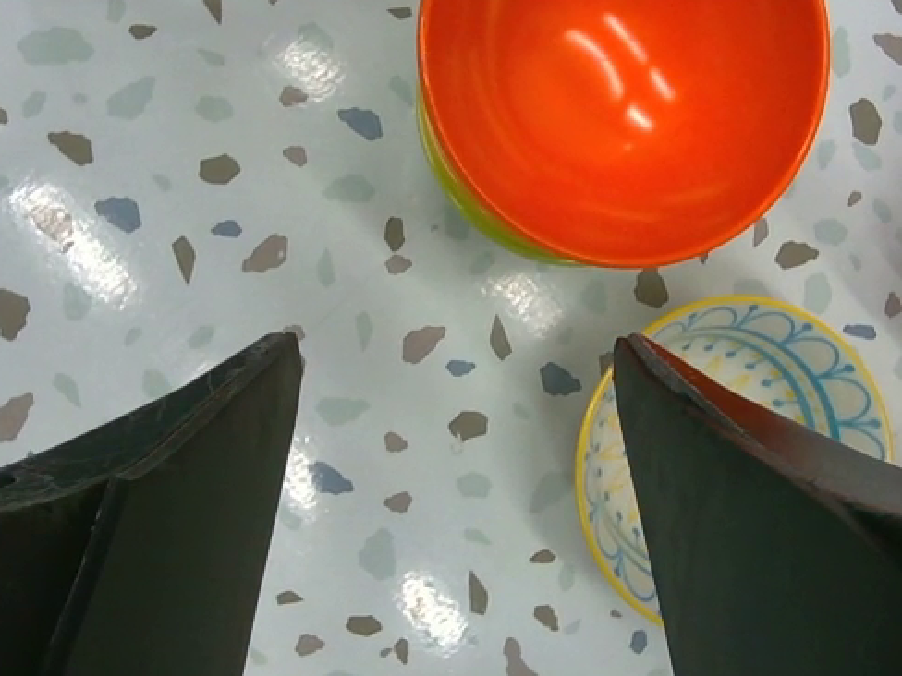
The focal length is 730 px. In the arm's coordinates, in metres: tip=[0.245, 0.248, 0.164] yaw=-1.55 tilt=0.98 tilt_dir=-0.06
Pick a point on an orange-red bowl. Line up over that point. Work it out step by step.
Orange-red bowl: pixel (623, 21)
Going straight down, the gripper lands at: (413, 343)
Error right in the picture: about 0.061 m
Error up in the picture: about 0.102 m
Picture right, in the arm's axes = (cos(yaw), sin(yaw)) = (cos(-1.55), sin(-1.55)) = (0.021, -1.000)
Picture up, in the arm's axes = (-sin(yaw), cos(yaw)) = (1.000, 0.021)
Move = error right * picture right + error up * picture up = 0.061 * (0.021, -1.000) + 0.102 * (1.000, 0.021) = (0.103, -0.059) m
New position = tip + move = (0.245, 0.248) + (0.103, -0.059) = (0.348, 0.189) m
Length of the move = sqrt(0.103^2 + (-0.059)^2) = 0.119 m
Lined up before the move (within 0.02 m)? 0.119 >= 0.02, so no
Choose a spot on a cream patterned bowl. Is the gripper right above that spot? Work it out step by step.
Cream patterned bowl: pixel (767, 350)
Going straight down, the gripper lands at: (413, 343)
Error right in the picture: about 0.137 m
Error up in the picture: about -0.003 m
Picture right, in the arm's axes = (cos(yaw), sin(yaw)) = (cos(-1.55), sin(-1.55)) = (0.021, -1.000)
Picture up, in the arm's axes = (-sin(yaw), cos(yaw)) = (1.000, 0.021)
Move = error right * picture right + error up * picture up = 0.137 * (0.021, -1.000) + (-0.003) * (1.000, 0.021) = (0.000, -0.137) m
New position = tip + move = (0.245, 0.248) + (0.000, -0.137) = (0.245, 0.111) m
Length of the move = sqrt(0.000^2 + (-0.137)^2) = 0.137 m
Lined up (within 0.02 m)? 0.137 >= 0.02, so no
